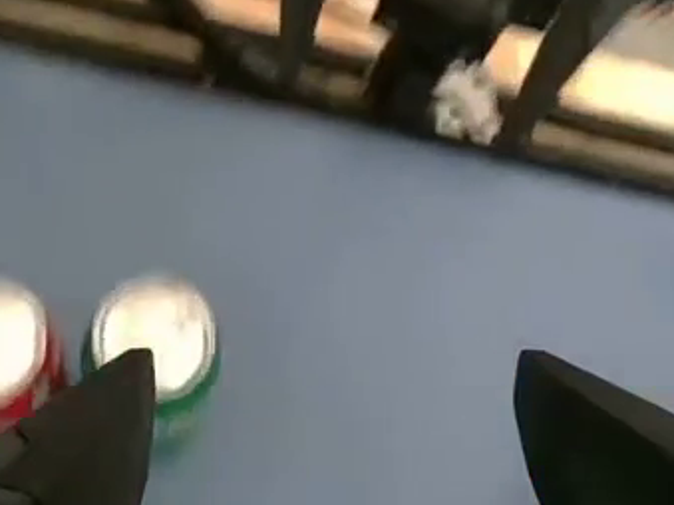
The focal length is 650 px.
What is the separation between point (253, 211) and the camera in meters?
0.469

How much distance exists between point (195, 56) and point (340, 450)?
315 mm

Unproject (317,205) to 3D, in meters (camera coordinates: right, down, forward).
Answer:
(-0.016, -0.035, 0.487)

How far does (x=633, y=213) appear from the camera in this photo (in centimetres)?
57.6

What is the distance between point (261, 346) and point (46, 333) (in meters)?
0.175

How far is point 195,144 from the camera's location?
19.03 inches

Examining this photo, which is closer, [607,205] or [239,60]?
[239,60]

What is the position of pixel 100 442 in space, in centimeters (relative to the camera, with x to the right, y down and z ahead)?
(-2.8, 2.2, 7.4)

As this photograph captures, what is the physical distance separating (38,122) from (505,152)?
0.375m

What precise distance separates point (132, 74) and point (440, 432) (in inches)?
13.81

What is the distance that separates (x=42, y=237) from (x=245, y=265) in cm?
13.5

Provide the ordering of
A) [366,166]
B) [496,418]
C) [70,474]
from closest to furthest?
[70,474] → [496,418] → [366,166]

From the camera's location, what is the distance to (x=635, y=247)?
555 millimetres

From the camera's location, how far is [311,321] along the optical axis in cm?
43.8

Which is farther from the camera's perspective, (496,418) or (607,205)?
(607,205)

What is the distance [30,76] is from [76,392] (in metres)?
0.459

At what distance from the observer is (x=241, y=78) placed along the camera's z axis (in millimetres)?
508

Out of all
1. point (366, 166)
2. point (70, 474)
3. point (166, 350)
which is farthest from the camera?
point (366, 166)

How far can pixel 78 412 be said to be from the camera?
75mm

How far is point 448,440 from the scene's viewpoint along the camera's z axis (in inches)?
16.64

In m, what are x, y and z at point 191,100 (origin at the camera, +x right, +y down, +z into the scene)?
(-0.115, -0.119, 0.503)

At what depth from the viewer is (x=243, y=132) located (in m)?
0.502

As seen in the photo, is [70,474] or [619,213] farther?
[619,213]
